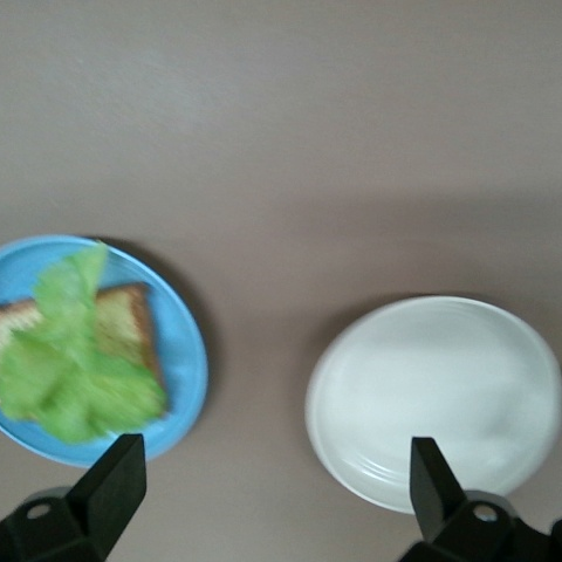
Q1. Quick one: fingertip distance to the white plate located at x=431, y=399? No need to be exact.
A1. 0.24 metres

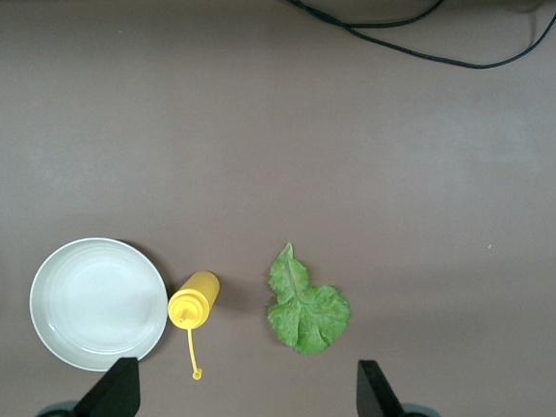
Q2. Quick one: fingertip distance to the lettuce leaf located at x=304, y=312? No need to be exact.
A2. 0.41 metres

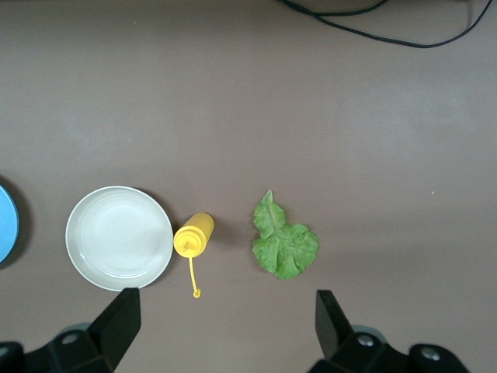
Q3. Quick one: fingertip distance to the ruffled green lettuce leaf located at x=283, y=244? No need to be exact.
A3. 0.41 metres

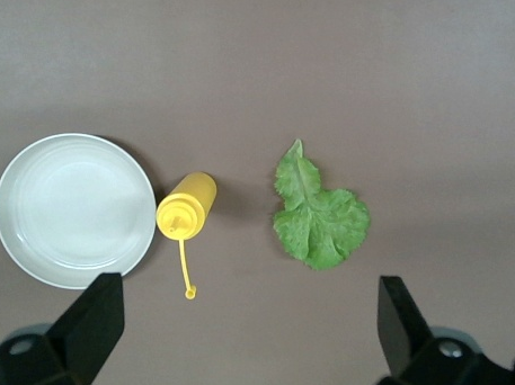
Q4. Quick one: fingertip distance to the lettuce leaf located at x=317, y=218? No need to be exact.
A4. 0.41 metres

